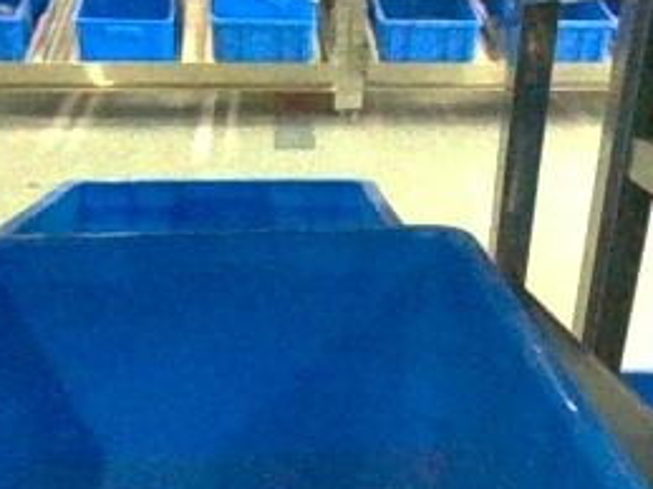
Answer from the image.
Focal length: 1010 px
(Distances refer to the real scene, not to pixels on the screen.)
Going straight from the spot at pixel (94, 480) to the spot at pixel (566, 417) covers 37.9 centimetres.
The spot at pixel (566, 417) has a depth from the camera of 41.0 centimetres.
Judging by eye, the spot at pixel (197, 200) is 112.6 centimetres from the camera.
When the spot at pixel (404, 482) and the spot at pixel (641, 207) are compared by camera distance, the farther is the spot at pixel (641, 207).
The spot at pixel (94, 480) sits 67.5 centimetres from the camera.
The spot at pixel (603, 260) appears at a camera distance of 105.7 centimetres.
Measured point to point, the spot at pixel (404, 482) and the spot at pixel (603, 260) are 48.0 centimetres apart.
